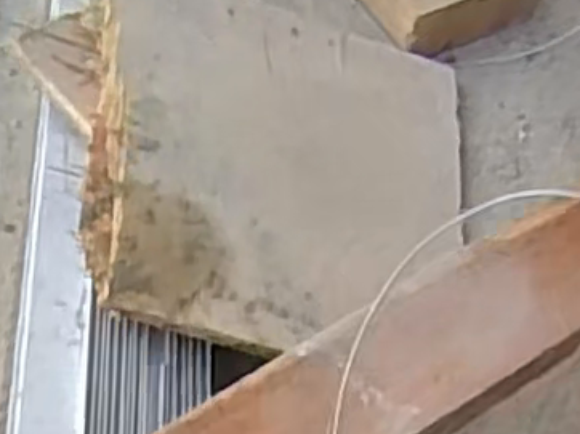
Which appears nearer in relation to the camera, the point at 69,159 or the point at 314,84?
the point at 69,159

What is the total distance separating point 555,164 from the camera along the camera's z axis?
2.254 feet

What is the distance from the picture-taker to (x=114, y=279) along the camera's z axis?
52.6 centimetres

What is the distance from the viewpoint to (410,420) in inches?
18.01

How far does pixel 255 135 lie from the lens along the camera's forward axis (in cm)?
62.8

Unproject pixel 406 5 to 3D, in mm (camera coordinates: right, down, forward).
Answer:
(78, -142, 712)

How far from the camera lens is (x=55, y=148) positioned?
0.583 meters

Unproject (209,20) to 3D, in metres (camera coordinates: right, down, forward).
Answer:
(-0.051, -0.123, 0.655)

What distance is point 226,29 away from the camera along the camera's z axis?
658 mm

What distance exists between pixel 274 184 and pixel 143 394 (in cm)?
15.4

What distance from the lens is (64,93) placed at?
1.946 feet

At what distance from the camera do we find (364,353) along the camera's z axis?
0.474 metres

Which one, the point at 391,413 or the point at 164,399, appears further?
the point at 164,399

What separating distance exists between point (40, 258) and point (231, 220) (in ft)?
0.350

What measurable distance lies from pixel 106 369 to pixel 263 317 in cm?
8.7

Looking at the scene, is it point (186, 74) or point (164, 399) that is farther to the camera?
point (186, 74)

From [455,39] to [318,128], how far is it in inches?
6.17

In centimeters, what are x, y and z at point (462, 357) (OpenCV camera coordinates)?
(7.8, 6.4, 47.4)

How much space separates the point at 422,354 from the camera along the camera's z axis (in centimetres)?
47.5

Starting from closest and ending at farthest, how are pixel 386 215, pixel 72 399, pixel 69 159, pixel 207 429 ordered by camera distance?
pixel 207 429
pixel 72 399
pixel 69 159
pixel 386 215

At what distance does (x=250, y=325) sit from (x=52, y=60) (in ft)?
0.643

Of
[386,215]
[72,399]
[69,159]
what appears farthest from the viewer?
[386,215]

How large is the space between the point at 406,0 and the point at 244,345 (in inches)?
11.43
